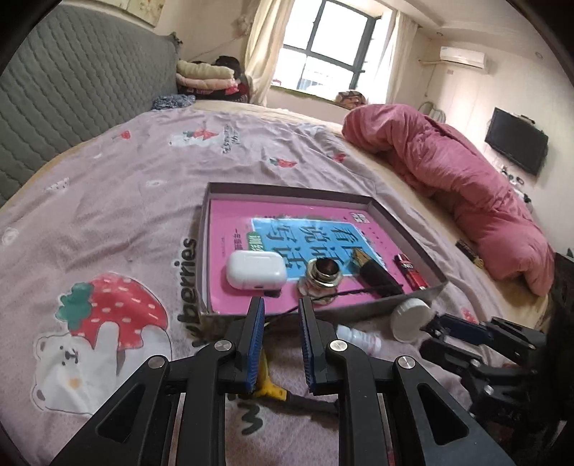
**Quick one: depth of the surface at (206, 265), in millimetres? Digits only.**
218

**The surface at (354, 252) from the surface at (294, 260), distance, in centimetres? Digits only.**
7.6

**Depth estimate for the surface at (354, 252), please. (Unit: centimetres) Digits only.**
26.4

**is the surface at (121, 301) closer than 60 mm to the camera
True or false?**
false

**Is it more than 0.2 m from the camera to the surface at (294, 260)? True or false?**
true

